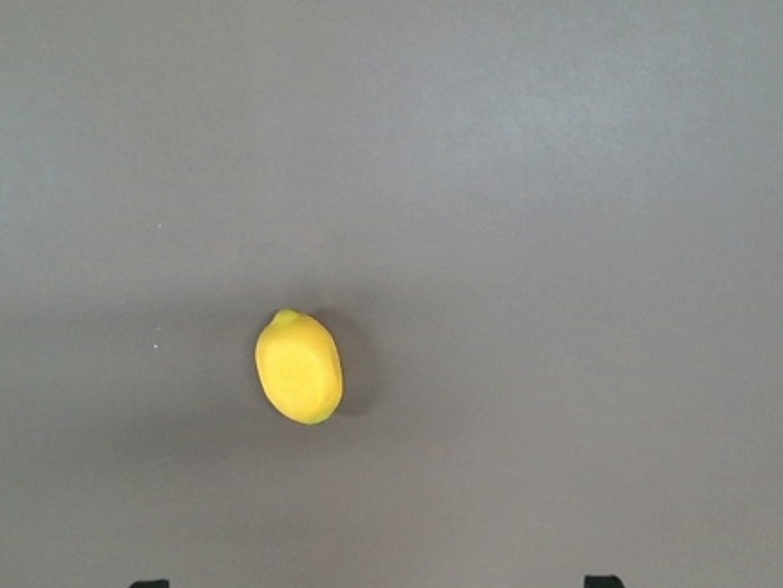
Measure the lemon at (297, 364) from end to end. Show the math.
Actual size ≈ 8.8 cm
Edges: (287, 310), (310, 424)
Apparent size = sqrt((310 - 287)^2 + (424 - 310)^2) = 116 px
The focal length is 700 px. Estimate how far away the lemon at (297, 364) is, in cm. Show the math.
Distance from the camera = focal length * actual size / apparent size = 700 * 8.8 / 116 = 53.1 cm
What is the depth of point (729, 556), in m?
0.608
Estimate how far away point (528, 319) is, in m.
0.566
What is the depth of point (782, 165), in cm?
53.7
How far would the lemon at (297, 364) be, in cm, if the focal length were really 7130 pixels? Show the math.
Distance from the camera = focal length * actual size / apparent size = 7130 * 8.8 / 116 = 540.9 cm
